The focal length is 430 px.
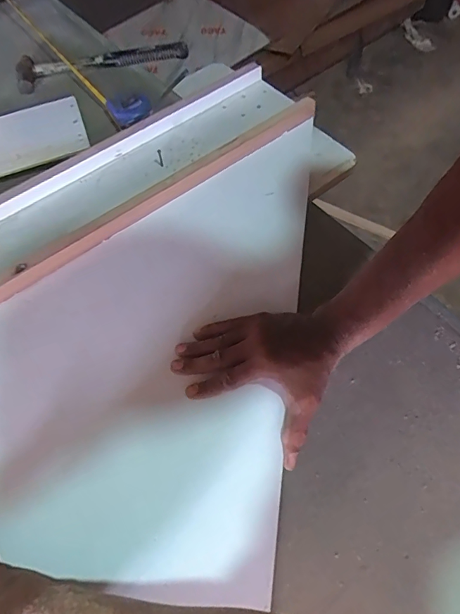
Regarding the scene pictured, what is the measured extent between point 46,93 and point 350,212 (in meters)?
1.17

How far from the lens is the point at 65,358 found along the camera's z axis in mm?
472

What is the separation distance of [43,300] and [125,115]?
35.2cm

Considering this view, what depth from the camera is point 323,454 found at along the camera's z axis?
427mm

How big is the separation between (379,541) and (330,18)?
2.43 meters

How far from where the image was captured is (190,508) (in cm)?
40.5

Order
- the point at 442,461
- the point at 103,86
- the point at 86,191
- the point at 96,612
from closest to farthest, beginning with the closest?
the point at 96,612 < the point at 442,461 < the point at 86,191 < the point at 103,86

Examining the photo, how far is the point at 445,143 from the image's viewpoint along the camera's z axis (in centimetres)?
193.4

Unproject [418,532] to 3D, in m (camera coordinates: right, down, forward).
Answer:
(0.176, 0.210, 0.398)

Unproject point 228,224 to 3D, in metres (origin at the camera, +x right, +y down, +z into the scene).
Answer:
(-0.001, -0.112, 0.586)

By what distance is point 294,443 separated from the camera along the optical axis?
419 millimetres

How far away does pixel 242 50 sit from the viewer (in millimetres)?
1986

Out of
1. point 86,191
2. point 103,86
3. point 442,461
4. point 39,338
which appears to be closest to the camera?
point 442,461

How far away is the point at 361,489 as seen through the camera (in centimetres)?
41.5

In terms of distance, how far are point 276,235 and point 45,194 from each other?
1.112 feet

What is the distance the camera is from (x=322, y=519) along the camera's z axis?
1.318 ft

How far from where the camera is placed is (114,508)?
0.40 m

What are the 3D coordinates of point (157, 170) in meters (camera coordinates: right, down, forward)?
(-0.107, -0.202, 0.636)

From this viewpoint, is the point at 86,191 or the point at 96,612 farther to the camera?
the point at 86,191

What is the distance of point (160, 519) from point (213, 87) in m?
0.63

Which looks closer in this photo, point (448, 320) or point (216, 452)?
point (216, 452)

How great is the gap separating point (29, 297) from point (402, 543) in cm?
48.7

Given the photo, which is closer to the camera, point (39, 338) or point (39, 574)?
point (39, 574)
